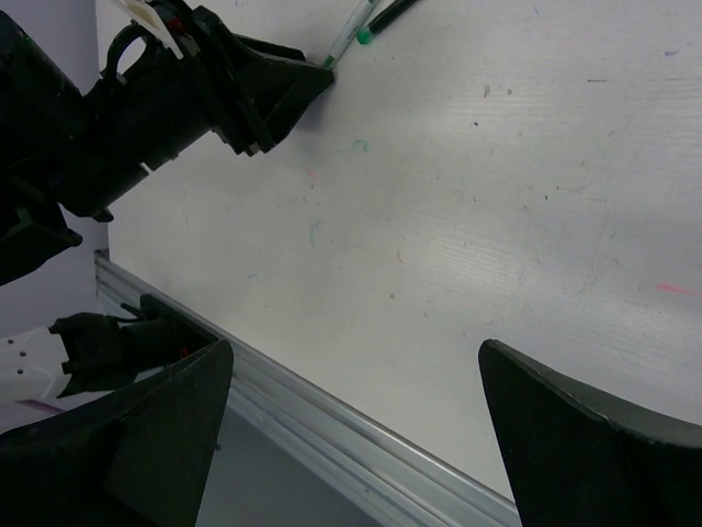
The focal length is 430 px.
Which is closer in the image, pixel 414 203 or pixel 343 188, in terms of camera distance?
pixel 414 203

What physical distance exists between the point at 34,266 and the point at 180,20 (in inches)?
7.03

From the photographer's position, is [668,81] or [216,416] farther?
[668,81]

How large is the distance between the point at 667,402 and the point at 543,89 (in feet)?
0.610

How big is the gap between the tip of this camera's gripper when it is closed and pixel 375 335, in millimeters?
213

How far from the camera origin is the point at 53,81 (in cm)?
22.0

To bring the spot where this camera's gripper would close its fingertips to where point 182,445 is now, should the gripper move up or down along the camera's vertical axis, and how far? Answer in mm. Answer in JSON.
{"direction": "down", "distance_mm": 25}

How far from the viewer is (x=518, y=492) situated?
0.113 m

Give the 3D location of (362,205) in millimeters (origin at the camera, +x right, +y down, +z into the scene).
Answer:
(2, -52, 348)

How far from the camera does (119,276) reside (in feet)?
2.302

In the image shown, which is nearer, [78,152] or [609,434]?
[609,434]

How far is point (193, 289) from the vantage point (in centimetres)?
55.2

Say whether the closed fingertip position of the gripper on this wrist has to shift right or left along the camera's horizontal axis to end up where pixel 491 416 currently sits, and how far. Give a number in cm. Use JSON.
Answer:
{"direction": "right", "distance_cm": 4.3}

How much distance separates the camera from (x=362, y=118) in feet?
1.097

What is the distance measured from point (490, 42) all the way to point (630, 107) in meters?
0.091

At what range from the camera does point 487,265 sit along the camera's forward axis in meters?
0.285

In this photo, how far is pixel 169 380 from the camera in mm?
99

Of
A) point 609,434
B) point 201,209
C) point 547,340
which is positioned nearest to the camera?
point 609,434

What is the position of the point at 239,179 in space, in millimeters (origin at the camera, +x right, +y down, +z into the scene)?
(-126, -95, 451)

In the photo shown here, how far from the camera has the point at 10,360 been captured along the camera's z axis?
0.412m

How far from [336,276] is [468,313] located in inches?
5.02

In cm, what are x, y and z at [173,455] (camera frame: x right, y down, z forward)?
(-4.4, 4.3, 10.1)

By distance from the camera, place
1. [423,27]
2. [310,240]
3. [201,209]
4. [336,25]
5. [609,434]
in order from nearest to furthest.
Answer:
[609,434] < [423,27] < [336,25] < [310,240] < [201,209]

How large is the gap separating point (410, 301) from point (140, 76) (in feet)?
0.764

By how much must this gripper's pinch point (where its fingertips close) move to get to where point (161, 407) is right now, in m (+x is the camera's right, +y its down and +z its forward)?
(-0.042, 0.012, -0.055)

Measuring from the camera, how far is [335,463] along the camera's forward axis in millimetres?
414

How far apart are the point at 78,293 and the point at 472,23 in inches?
30.31
